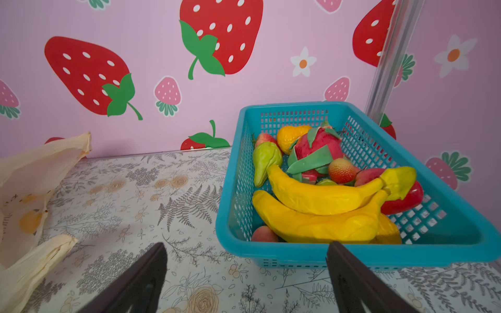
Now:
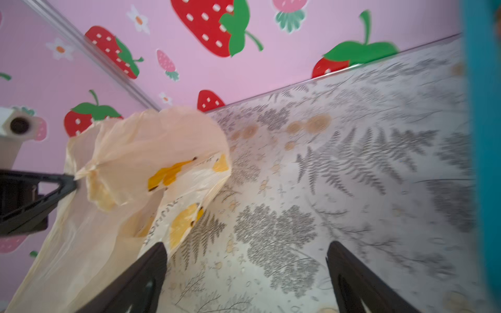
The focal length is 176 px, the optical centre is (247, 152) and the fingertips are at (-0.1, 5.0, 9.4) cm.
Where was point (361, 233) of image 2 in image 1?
[195, 249]
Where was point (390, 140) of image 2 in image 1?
[218, 193]
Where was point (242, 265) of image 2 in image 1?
out of view
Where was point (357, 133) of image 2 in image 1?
[202, 188]
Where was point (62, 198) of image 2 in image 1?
out of view
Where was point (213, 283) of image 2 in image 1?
out of view
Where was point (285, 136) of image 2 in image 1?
[152, 190]
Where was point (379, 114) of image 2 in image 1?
[215, 178]
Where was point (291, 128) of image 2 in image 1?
[158, 184]
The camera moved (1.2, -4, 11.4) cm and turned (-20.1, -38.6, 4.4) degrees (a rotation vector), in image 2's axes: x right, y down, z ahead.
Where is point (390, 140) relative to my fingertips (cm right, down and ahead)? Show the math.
Match in image 1: (218, 193)
Lens distortion: small
Without the rotation = (218, 193) rotated by (20.1, 38.6, -4.4) degrees = (347, 126)
Parallax in x = 347 − 390 = -43 px
Pixels from centre = 347 − 247 = 100 px
Depth = (focal length × move right − pixels from centre × move ahead) / parallax = (176 × 1.2 − 100 × 11.4) / (-43) = (211.2 − 1140) / (-43) = -928.8 / (-43) = 21.6 cm
Right of the camera ≈ 17.6 cm
Down from the camera ≈ -1.3 cm
Offset = (right, down, depth) − fingertips = (17.6, -1.3, 21.6) − (-0.1, 5.0, 9.4) = (17.7, -6.3, 12.2) cm
Between the fingers? no
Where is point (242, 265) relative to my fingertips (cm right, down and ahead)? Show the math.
Match in image 1: out of view, so can't triangulate
Depth ≈ 22.7 cm
Right of the camera ≈ -0.6 cm
Down from the camera ≈ 13.8 cm
Offset = (right, down, depth) − fingertips = (-0.6, 13.8, 22.7) − (-0.1, 5.0, 9.4) = (-0.5, 8.8, 13.3) cm
Between the fingers? no
